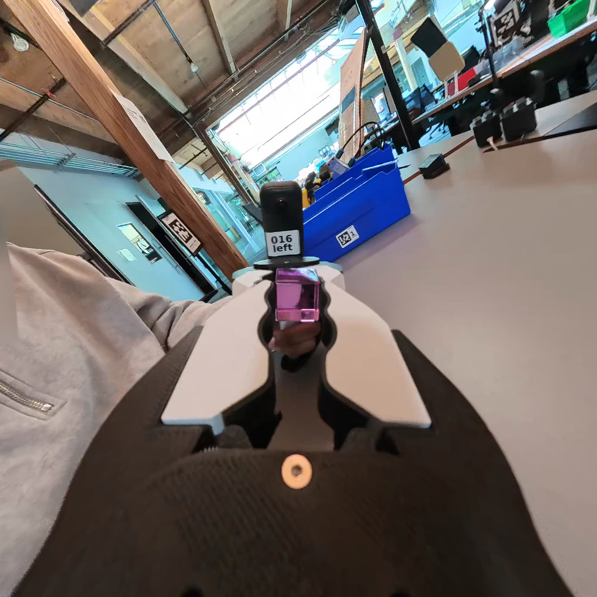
the small black box at column 434, row 164 distance to camera (cm): 59.2
nearest to cam (the table at column 484, row 258|the point at column 505, row 35): table at column 484, row 258
camera range to the blue bin at column 352, row 213 (cm): 48.5
estimated depth of the cube at column 297, row 300 (cm): 13.9
